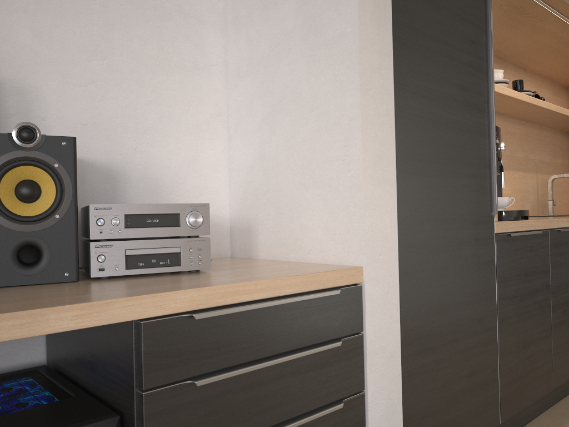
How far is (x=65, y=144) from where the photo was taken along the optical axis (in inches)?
43.2

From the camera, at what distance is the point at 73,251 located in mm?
1101

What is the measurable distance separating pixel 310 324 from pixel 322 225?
34 centimetres

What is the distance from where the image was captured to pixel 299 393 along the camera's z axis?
1.13 m

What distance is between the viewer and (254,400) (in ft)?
3.42

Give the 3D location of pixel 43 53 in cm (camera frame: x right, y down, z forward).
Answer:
(-66, -43, 134)

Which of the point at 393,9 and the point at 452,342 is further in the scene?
the point at 452,342

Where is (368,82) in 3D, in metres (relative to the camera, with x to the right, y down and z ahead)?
(0.22, -0.35, 1.32)

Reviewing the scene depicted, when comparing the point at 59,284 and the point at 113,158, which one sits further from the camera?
the point at 113,158

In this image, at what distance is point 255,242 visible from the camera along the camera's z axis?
1.63 metres

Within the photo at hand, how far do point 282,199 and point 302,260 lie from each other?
202 millimetres

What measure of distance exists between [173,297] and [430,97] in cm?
103

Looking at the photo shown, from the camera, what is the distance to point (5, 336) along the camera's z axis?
0.74 meters

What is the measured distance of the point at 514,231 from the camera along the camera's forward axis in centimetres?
190

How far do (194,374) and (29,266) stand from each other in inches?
17.4

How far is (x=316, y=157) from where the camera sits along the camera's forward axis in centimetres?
142

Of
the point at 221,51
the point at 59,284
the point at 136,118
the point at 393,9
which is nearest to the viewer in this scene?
the point at 59,284

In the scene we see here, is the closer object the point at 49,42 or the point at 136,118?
the point at 49,42

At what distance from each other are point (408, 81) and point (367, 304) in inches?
26.1

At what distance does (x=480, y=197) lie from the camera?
5.66ft

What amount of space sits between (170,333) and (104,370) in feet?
0.62

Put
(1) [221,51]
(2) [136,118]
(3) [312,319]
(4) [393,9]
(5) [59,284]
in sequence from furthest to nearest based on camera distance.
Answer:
1. (1) [221,51]
2. (2) [136,118]
3. (4) [393,9]
4. (3) [312,319]
5. (5) [59,284]

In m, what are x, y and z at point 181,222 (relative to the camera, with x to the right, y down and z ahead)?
(-0.25, 0.02, 1.22)
